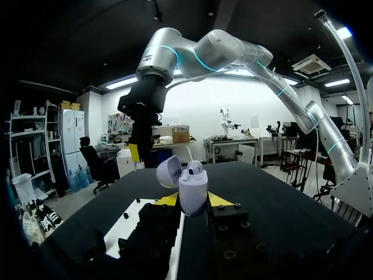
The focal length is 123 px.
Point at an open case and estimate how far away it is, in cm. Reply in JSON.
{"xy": [193, 188], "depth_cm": 9.5}
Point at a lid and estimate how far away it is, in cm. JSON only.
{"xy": [167, 171], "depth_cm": 11.0}
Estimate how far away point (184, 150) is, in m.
3.123
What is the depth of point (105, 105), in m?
3.002
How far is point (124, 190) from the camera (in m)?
0.393
